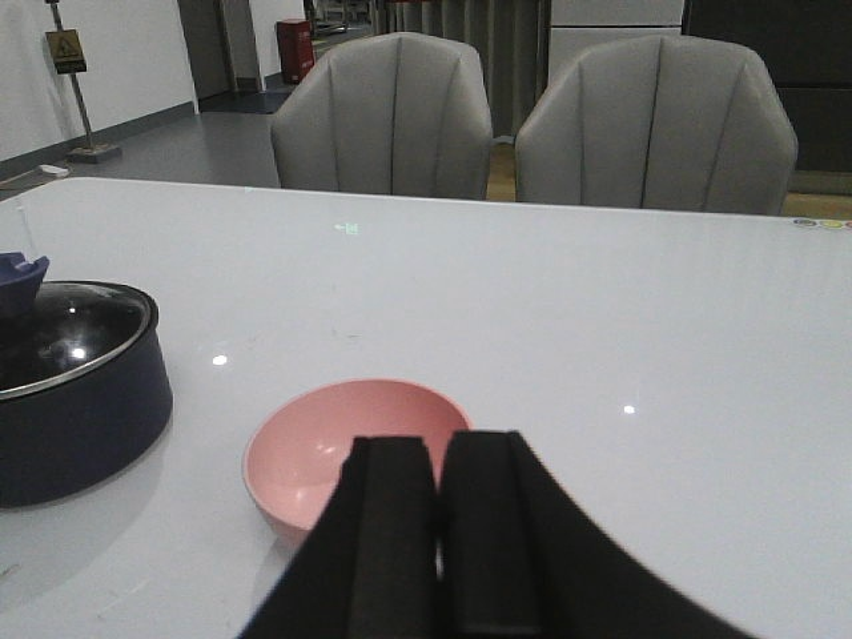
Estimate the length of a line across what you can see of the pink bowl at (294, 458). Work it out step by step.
Real span ~ 13.0 cm
Edge pixels: (251, 492), (448, 398)
Apparent span = sqrt((448 - 251)**2 + (492 - 398)**2) = 218 px
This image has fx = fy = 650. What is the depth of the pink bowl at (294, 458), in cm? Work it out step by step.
Depth = focal length * real span / apparent span = 650 * 13.0 / 218 = 38.8 cm
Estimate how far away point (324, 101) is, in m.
1.412
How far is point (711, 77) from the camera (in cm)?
118.1
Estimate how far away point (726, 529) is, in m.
0.393
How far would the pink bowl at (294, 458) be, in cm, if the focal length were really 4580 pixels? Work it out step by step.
Depth = focal length * real span / apparent span = 4580 * 13.0 / 218 = 273.1 cm
